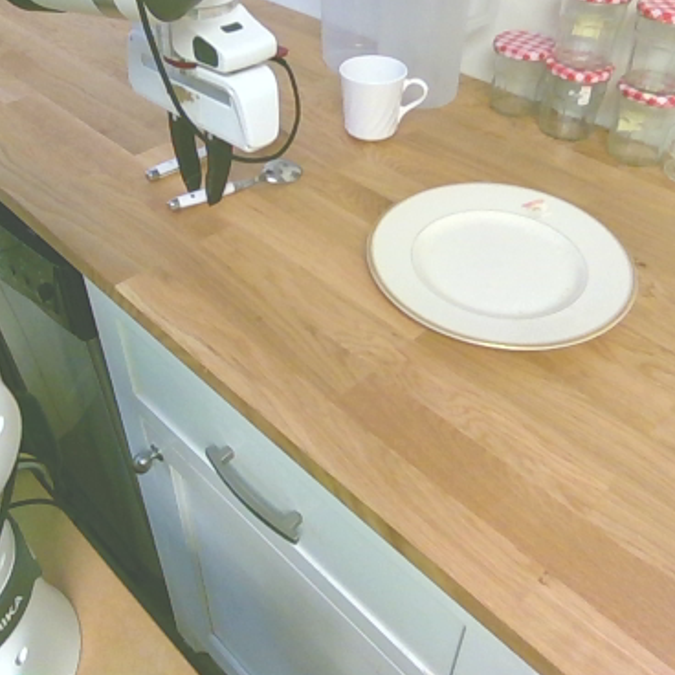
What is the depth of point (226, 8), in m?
0.655
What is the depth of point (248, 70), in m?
0.654
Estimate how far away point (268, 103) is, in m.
0.671
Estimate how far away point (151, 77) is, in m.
0.746
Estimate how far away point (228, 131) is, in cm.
69.1
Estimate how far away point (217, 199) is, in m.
0.773
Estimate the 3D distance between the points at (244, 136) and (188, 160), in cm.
14.0
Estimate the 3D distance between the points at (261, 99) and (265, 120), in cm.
2.0
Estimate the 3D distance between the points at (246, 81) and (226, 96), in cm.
3.4
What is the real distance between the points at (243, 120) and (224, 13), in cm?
9.6
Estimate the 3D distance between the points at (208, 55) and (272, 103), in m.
0.073
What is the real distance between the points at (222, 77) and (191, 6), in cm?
8.6
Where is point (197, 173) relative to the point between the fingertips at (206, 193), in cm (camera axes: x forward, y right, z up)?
0.7, -1.2, 2.3
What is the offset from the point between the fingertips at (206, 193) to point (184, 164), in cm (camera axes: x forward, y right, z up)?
-1.3, -2.2, 3.1
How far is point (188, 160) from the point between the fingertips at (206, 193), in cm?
4.1
